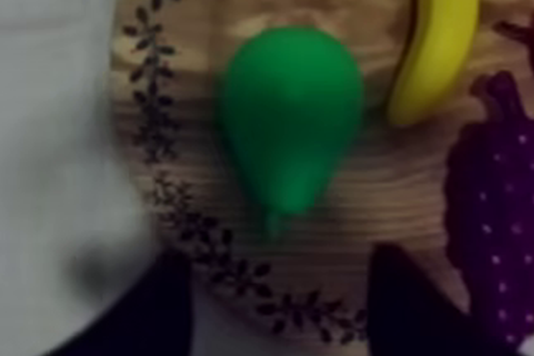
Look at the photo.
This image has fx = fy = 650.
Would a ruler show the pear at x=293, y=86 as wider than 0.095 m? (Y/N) N.
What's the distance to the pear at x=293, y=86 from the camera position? Approx. 0.262 m.
